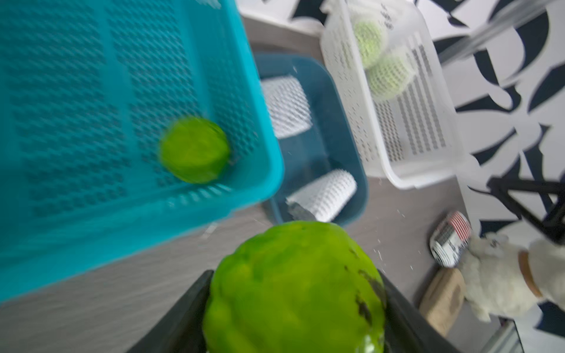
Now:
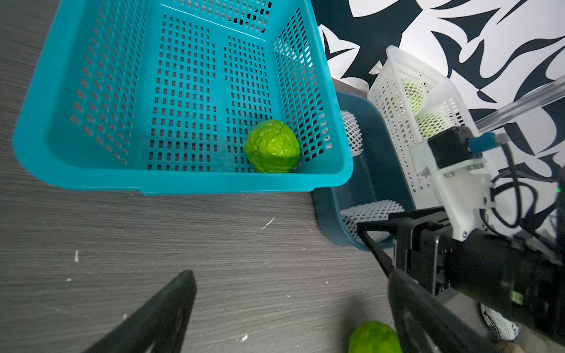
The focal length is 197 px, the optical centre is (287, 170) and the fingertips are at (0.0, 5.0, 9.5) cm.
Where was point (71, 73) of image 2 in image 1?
out of view
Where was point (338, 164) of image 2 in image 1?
[264, 170]
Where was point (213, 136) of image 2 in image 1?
[119, 147]
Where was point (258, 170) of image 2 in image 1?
[182, 181]
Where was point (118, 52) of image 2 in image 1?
out of view
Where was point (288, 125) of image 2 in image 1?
[216, 112]
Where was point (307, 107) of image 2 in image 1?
[230, 92]
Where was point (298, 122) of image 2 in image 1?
[225, 109]
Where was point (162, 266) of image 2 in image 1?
[90, 311]
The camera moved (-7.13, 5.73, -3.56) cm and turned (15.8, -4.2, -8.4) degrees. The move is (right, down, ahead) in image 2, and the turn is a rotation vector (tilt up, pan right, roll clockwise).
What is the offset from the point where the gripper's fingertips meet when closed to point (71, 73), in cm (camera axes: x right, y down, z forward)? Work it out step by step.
Match in image 1: out of view, so can't triangulate
Depth by eye ≈ 14.5 cm
Right of the camera ≈ -15.9 cm
Down from the camera ≈ -6.6 cm
Offset = (right, down, depth) − fingertips = (-15.9, -6.6, 14.5) − (0.0, 5.0, 9.5) = (-15.9, -11.6, 5.0) cm
Is that point where the fingertips would close? no
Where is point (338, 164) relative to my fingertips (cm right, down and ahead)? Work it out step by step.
Match in image 1: (264, 170)
Lens distortion: small
Corrected for the turn = (264, 170) rotated by (-15.8, 4.2, 8.4) degrees = (274, 223)
Shift in x = 274 − 338 = -64 px
Pixels from centre = 274 − 287 = -13 px
Depth = (focal length × move right − pixels from centre × move ahead) ÷ shift = (197 × (-7.13) − (-13) × (-3.56)) ÷ (-64) = (-1404.61 − 46.28) ÷ (-64) = -1450.89 ÷ (-64) = 22.7 cm
Right of the camera = (x − centre x) × depth ÷ focal length = (338 − 287) × 22.7 ÷ 197 = 5.9 cm
Down from the camera = (y − centre y) × depth ÷ focal length = (164 − 170) × 22.7 ÷ 197 = -0.7 cm
Offset = (right, down, depth) − fingertips = (5.9, -0.7, 22.7) − (0.0, 5.0, 9.5) = (5.9, -5.7, 13.2) cm
Is that point where the fingertips would close? no
